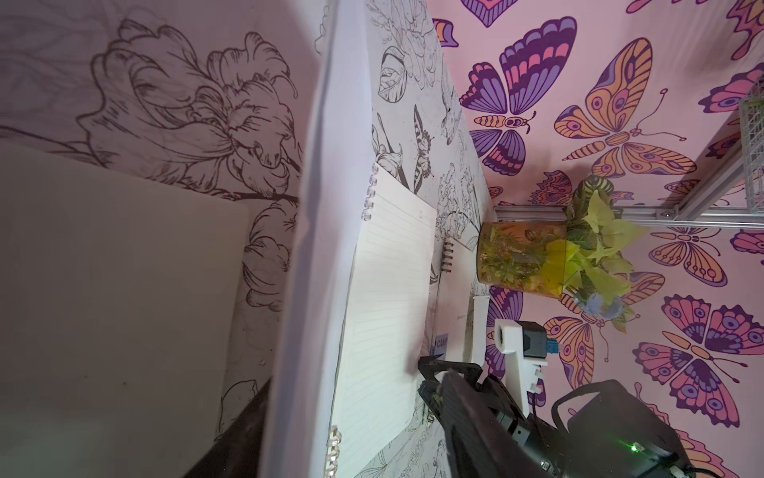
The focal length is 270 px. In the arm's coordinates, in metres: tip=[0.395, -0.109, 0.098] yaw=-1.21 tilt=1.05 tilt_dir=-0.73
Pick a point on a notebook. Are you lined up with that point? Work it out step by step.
Notebook: pixel (394, 253)
Where the gripper would land if lowered vertically: (235, 331)
Offset right in the picture ≈ 0.161 m
Offset up in the picture ≈ 0.022 m
Picture right, in the arm's axes = (cos(yaw), sin(yaw)) = (cos(-1.21), sin(-1.21)) = (0.353, -0.936)
Picture up, in the arm's axes = (-sin(yaw), cos(yaw)) = (0.936, 0.353)
Move = offset right × picture right + offset up × picture up = 0.161 × (0.353, -0.936) + 0.022 × (0.936, 0.353) = (0.077, -0.143) m
New position = tip + move = (0.395, -0.109) + (0.077, -0.143) = (0.472, -0.252) m
Distance to move = √(0.077² + (-0.143)²) = 0.162 m
Lined up (within 0.02 m)? 0.162 ≥ 0.02, so no
